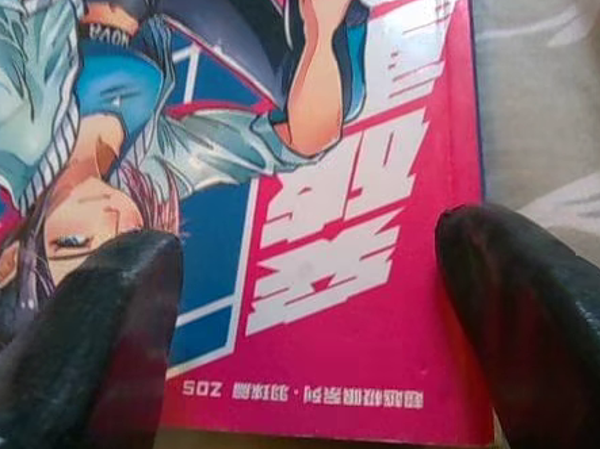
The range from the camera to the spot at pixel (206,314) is 11.1 centimetres.
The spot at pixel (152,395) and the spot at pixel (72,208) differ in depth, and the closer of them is the spot at pixel (152,395).
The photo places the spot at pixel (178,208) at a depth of 12.2 centimetres.
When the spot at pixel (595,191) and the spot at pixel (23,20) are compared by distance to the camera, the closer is the spot at pixel (595,191).
